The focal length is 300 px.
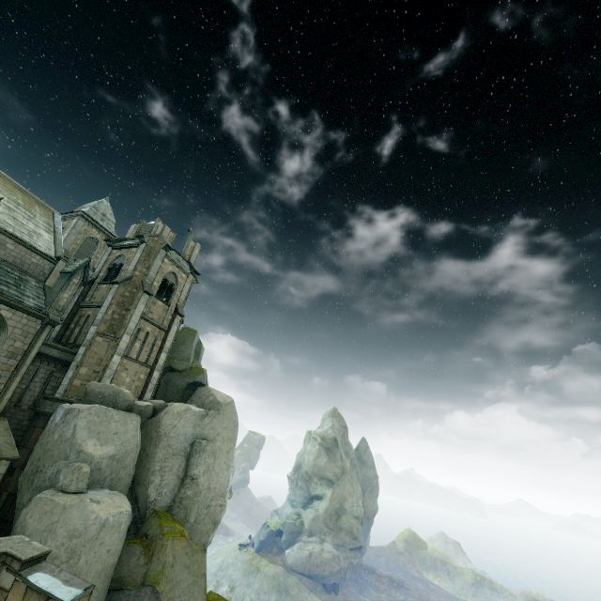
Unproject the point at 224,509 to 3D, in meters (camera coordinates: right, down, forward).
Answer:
(-6.01, 16.60, 23.88)

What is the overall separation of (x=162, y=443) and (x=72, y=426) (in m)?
5.53

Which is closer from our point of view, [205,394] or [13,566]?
[13,566]

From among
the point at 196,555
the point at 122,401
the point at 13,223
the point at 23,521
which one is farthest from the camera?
the point at 13,223

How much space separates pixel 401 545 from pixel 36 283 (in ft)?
281

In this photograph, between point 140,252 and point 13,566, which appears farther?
point 140,252

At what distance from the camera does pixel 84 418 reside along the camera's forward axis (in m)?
18.0

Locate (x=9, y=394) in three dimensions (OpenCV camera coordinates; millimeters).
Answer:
(-17591, 5712, 18188)

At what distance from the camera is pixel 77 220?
115 feet

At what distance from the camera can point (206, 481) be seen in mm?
22375

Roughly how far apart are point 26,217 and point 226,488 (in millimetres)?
27199

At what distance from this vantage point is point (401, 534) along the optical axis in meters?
72.0

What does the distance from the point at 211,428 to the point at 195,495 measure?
452cm

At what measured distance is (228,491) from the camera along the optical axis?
24.9 meters

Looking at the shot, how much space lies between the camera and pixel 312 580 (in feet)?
153

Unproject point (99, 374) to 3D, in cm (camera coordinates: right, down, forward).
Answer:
(-1456, 533, 2172)

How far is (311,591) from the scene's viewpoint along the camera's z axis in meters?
45.2

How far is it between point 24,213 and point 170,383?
60.1ft

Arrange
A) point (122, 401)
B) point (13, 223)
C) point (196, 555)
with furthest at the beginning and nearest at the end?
1. point (13, 223)
2. point (122, 401)
3. point (196, 555)

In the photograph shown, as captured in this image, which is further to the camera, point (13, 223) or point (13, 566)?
point (13, 223)

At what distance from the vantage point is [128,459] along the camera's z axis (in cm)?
1870

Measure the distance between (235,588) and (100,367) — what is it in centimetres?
4407

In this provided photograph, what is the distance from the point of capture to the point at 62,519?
14273mm
